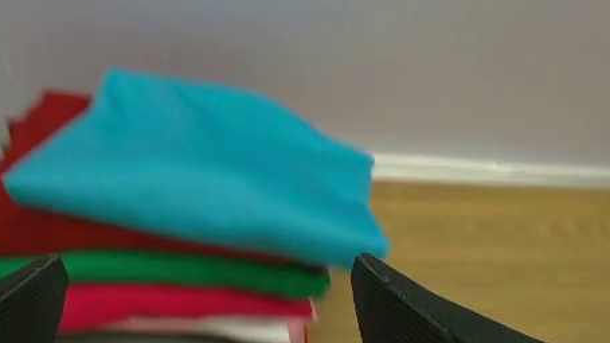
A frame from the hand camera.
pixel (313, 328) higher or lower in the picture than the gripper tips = lower
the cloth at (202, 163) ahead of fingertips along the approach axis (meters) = 0.153
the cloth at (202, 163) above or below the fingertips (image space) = above
